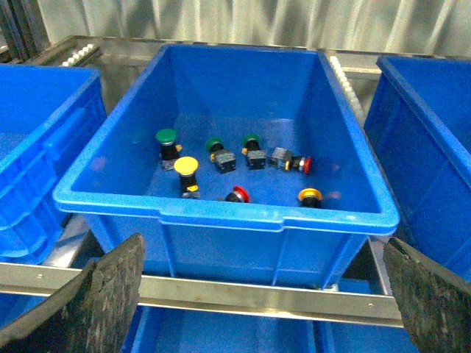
my fingertips and the yellow button located at (x=185, y=165), less than 0.65 meters apart? Answer: yep
Which direction, left or right, aligns the end effector with the blue crate located at (x=32, y=145)? Answer: The answer is left.
How far ahead, along the approach direction, is the blue crate located at (x=32, y=145) from the gripper fingers? Answer: The blue crate located at (x=32, y=145): 0.270 meters.
